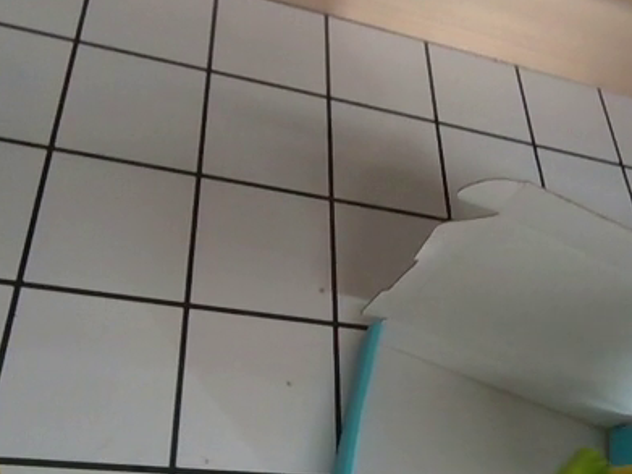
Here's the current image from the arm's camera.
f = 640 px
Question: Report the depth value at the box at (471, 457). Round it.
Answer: 16 in.

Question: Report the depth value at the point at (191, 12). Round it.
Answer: 21 in.

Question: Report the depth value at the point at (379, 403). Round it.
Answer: 16 in.

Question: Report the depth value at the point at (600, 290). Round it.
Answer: 13 in.

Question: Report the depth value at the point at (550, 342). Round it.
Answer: 15 in.

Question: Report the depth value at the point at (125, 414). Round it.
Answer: 14 in.

